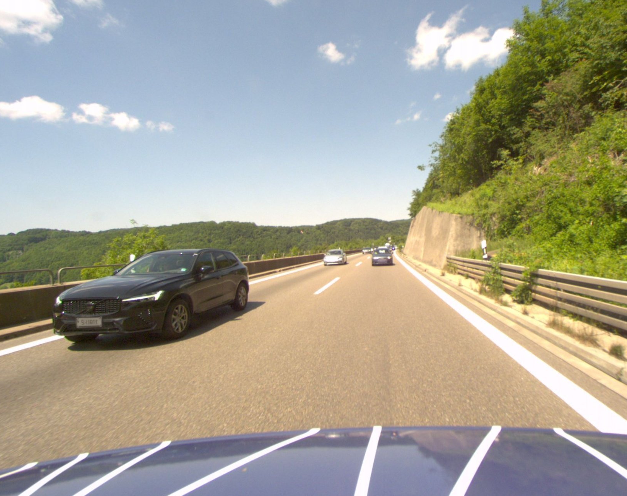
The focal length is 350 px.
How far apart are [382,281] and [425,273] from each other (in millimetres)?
4260

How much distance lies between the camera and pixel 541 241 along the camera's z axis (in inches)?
481

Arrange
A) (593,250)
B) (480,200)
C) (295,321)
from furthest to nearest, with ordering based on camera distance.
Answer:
(480,200)
(593,250)
(295,321)

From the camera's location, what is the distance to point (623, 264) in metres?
7.05

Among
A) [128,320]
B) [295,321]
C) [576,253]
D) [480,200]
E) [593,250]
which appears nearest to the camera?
[128,320]

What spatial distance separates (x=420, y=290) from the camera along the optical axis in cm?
1222

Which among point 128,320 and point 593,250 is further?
point 593,250

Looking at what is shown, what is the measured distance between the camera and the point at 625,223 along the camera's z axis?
25.7ft

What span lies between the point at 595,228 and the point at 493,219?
23.8ft

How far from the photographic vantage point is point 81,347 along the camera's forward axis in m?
7.04

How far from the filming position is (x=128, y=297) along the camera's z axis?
20.8ft

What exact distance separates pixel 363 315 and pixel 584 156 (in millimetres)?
12814

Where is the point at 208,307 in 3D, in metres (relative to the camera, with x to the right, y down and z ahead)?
(-2.14, 1.28, 8.14)

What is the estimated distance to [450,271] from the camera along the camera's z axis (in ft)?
51.3

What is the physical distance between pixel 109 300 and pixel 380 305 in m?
6.09

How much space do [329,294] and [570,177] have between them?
439 inches

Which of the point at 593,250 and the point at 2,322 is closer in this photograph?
the point at 2,322

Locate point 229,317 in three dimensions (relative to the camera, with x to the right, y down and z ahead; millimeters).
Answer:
(-1984, 1767, 9439)

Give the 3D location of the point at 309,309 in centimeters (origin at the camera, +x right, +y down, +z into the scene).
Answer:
(-1, 168, 982)

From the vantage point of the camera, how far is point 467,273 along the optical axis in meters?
12.6

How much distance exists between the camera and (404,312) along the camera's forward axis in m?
8.43

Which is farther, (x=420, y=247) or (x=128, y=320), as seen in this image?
(x=420, y=247)

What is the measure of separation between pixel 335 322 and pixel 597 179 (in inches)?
401
